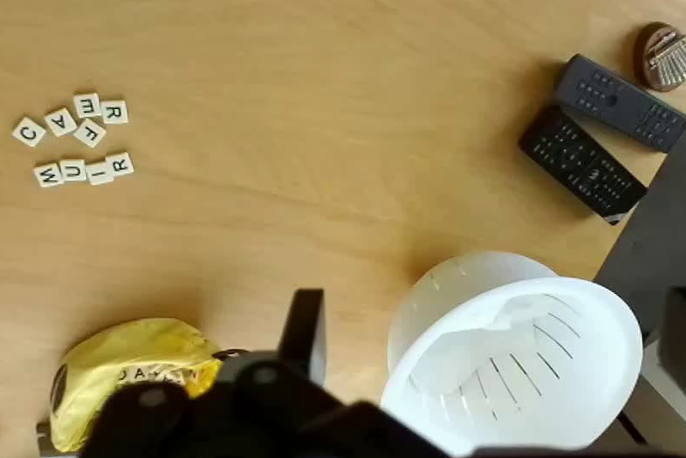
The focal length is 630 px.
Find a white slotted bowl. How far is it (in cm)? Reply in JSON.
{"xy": [562, 400], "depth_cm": 67.3}
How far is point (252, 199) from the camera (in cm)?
60.4
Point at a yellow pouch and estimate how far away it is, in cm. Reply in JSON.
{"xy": [122, 341], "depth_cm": 60.9}
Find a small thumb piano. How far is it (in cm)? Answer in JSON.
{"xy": [665, 58], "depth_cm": 59.7}
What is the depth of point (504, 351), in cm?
71.5
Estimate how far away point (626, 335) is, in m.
0.61
